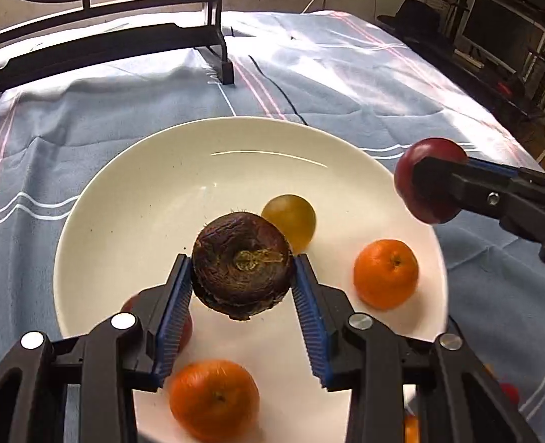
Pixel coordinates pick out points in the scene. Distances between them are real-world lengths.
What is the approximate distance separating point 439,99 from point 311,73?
0.223 metres

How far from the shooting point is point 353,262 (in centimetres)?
22.1

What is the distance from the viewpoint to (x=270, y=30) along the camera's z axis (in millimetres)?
517

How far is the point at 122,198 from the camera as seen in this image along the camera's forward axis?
207mm

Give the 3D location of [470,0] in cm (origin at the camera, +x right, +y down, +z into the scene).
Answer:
(106.3, -106.2, 102.5)

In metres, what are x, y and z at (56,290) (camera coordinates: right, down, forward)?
(-0.120, 0.043, 0.141)

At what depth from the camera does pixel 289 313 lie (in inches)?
7.57

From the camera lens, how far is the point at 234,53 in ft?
1.403

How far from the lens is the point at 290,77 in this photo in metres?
0.399

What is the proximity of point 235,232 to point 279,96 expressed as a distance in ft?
0.970

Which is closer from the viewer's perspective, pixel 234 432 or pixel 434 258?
pixel 234 432

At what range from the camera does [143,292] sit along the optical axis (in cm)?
9.4

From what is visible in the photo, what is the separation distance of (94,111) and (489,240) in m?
0.451

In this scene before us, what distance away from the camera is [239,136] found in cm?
25.9

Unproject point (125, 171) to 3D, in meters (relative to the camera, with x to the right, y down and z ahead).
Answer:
(-0.110, -0.036, 0.211)

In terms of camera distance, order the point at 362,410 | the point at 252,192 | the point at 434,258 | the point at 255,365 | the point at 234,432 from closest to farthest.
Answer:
1. the point at 362,410
2. the point at 234,432
3. the point at 255,365
4. the point at 434,258
5. the point at 252,192

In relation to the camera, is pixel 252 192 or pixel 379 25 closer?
pixel 252 192

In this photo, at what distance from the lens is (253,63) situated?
41.5 centimetres

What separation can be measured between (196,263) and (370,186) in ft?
0.598

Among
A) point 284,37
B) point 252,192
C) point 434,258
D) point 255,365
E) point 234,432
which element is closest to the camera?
point 234,432

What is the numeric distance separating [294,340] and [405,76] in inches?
19.17

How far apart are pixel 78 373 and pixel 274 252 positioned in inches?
3.14

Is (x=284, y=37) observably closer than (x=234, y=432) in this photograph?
No
